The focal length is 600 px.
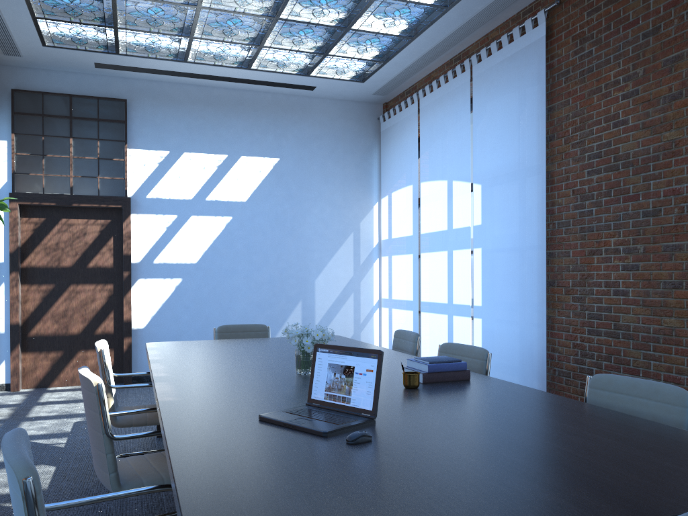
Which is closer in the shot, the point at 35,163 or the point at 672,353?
the point at 672,353

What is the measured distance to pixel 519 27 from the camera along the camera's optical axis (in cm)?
569

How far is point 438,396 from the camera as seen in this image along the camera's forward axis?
111 inches

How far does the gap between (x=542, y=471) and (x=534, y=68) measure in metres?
4.69

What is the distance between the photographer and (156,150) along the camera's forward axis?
791cm

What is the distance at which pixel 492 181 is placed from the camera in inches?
242

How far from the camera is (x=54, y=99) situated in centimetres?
746

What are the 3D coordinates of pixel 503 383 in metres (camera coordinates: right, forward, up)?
(0.84, 3.15, -0.54)

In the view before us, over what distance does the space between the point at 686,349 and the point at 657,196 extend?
111 centimetres

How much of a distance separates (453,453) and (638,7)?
409 cm

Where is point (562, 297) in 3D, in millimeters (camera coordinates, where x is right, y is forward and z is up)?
(1935, 5267, -137)

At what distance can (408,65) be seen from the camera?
24.2ft

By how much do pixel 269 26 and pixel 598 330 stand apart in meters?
4.42

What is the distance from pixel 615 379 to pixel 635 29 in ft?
10.2

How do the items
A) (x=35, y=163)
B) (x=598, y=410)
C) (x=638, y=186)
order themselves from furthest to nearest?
(x=35, y=163)
(x=638, y=186)
(x=598, y=410)

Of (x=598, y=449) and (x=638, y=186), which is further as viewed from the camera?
(x=638, y=186)

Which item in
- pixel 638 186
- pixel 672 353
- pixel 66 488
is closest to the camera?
pixel 66 488

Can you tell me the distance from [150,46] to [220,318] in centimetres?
353

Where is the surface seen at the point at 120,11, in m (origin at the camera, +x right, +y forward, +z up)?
(-2.20, 5.87, 2.67)

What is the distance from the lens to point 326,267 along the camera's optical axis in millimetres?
8712

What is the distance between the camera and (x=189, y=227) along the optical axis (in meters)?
8.06

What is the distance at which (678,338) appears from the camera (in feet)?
13.6

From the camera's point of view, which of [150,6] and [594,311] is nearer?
[594,311]
